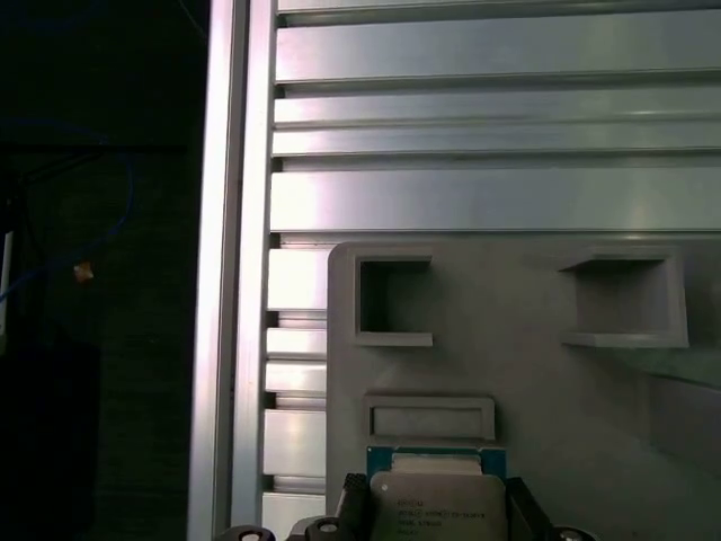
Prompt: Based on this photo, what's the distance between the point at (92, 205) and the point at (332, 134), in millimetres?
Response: around 1049 mm

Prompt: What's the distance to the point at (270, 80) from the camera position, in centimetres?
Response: around 23.0 cm

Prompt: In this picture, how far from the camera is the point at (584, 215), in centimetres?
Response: around 21.2 cm

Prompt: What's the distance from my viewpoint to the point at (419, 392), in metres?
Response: around 0.205 m

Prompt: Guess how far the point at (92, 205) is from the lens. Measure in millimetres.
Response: around 1060 mm

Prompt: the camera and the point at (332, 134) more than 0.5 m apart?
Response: nope

